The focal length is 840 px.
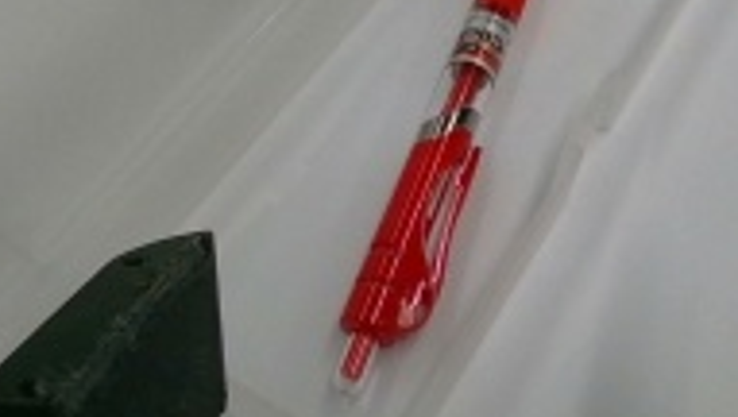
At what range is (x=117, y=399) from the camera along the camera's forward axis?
7.3 centimetres

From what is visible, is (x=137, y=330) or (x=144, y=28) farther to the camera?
(x=144, y=28)

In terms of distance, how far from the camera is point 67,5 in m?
0.158

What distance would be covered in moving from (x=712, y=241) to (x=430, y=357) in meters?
0.065

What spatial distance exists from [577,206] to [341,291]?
0.054 metres

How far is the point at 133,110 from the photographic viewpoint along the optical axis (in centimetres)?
18.1

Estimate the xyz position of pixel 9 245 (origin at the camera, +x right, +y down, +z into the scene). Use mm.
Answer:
(-68, 7, 166)

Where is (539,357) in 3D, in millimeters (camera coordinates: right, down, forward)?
(33, 29, 161)

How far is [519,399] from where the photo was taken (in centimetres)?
15.7

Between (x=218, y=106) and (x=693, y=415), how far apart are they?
123mm

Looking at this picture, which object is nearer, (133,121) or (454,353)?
(454,353)

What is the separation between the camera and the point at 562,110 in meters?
0.193

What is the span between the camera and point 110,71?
17.2 cm

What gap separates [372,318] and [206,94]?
0.239 feet

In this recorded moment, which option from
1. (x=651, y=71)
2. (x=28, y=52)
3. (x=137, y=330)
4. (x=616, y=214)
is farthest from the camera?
(x=651, y=71)

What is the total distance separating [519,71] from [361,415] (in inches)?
3.60

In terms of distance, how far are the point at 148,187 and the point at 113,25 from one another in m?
0.037

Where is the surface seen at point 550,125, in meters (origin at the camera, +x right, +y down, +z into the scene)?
(0.042, -0.019, 0.191)

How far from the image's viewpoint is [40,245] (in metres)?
0.173

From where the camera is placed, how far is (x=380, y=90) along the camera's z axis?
0.653ft

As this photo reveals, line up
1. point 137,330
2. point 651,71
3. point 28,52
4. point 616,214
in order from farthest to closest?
point 651,71, point 616,214, point 28,52, point 137,330

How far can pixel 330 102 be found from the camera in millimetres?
198

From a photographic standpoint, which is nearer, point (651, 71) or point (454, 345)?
point (454, 345)
